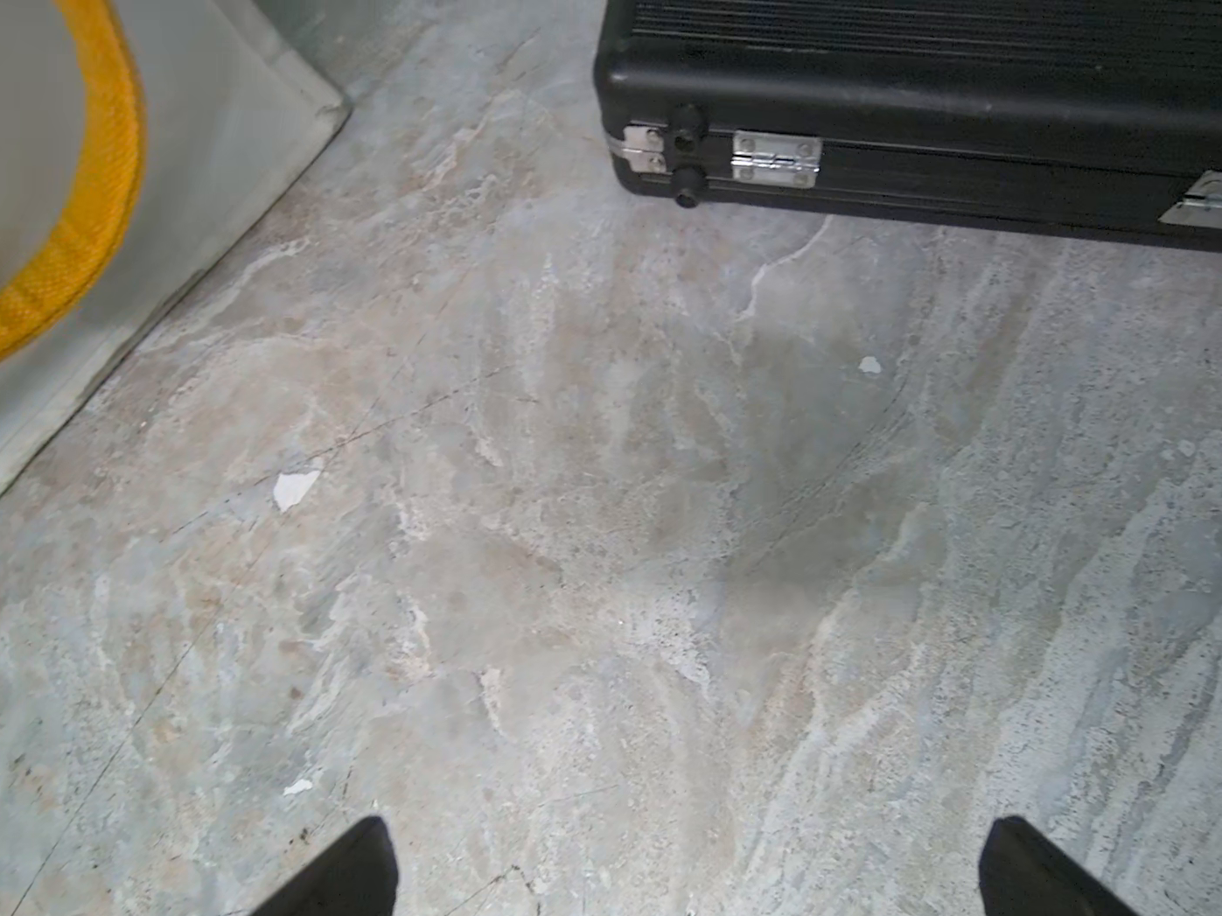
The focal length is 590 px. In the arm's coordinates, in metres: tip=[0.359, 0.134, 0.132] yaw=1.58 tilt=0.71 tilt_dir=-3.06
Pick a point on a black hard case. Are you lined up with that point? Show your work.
Black hard case: pixel (1051, 116)
Where the gripper would land if lowered straight down: (703, 754)
Error right in the picture ≈ 0.119 m
Error up in the picture ≈ 0.195 m
Picture right, in the arm's axes = (cos(yaw), sin(yaw)) = (cos(1.58), sin(1.58)) = (-0.009, 1.000)
Picture up, in the arm's axes = (-sin(yaw), cos(yaw)) = (-1.000, -0.009)
Move = error right * picture right + error up * picture up = 0.119 * (-0.009, 1.000) + 0.195 * (-1.000, -0.009) = (-0.196, 0.117) m
New position = tip + move = (0.359, 0.134) + (-0.196, 0.117) = (0.163, 0.251) m
Distance to move = sqrt((-0.196)^2 + 0.117^2) = 0.228 m
Lined up (within 0.02 m)? 0.228 >= 0.02, so no
